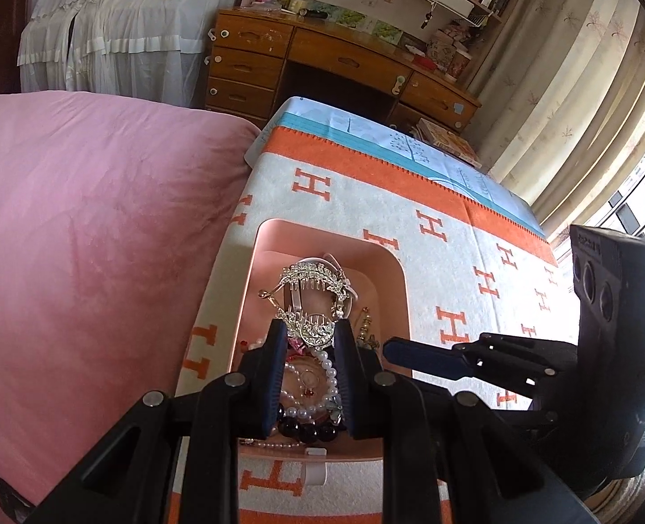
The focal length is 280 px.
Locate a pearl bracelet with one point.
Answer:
(330,373)

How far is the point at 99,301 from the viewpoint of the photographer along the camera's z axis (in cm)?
27.8

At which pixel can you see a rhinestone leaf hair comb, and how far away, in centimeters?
(310, 280), 22.1 centimeters

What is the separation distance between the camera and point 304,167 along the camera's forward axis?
0.340m

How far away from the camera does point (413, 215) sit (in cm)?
35.8

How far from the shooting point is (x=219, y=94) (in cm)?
103.4

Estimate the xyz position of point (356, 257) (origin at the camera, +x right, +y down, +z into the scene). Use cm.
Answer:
(3.2, -0.4, 25.6)

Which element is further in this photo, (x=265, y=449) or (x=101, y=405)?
(x=101, y=405)

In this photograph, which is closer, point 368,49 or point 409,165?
point 409,165

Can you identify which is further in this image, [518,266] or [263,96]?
[263,96]

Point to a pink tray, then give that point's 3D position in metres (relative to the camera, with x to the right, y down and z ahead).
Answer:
(402,280), at (0.069, 0.016, 0.229)

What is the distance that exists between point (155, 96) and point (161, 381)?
1265 millimetres

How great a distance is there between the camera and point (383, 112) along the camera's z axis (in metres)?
1.062

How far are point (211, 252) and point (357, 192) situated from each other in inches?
8.94

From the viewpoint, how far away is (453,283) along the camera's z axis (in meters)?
0.313

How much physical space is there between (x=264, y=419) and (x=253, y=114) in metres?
1.317

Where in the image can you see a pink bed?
(73, 239)

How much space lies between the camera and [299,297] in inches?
8.34

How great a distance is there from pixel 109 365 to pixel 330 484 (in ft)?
0.941

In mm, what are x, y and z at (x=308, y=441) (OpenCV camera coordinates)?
(-8, 123, 159)

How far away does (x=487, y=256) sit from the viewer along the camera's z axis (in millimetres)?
371

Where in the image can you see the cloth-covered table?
(453, 248)
